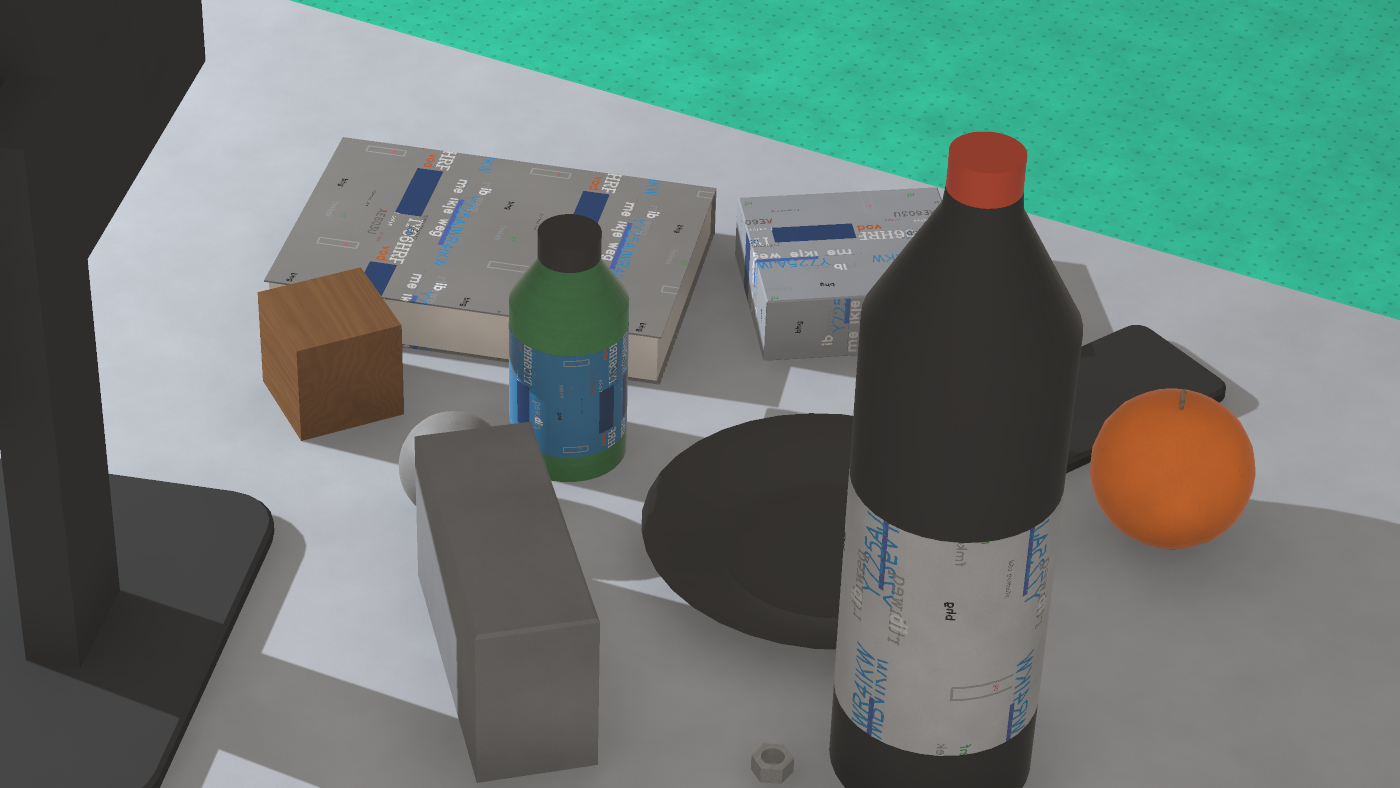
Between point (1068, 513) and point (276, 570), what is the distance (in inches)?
14.84

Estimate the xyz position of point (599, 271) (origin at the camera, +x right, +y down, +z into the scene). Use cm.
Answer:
(-4.7, -5.7, 154.2)

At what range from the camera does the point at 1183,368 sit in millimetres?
1665

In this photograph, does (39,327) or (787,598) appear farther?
(787,598)

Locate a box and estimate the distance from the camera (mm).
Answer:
[820,263], 1679 mm

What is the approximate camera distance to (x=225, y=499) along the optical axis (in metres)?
1.55

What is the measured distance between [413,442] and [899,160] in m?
2.10

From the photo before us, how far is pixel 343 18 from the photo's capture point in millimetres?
1934

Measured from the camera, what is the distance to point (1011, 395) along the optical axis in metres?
1.27

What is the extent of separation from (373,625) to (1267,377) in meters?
0.48

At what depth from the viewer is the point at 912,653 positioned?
135.3cm

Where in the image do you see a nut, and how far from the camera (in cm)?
[772, 756], 143.3 cm

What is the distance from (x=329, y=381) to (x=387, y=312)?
4.4cm

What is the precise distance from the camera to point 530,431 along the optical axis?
1.48 meters

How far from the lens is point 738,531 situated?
155.6 cm

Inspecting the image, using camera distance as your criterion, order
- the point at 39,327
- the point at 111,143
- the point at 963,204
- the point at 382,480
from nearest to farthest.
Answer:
the point at 963,204, the point at 39,327, the point at 111,143, the point at 382,480

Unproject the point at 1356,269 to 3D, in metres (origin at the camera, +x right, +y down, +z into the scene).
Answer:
(0.685, -0.130, 3.447)

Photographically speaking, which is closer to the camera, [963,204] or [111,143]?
[963,204]

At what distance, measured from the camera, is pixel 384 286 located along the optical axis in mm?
1665
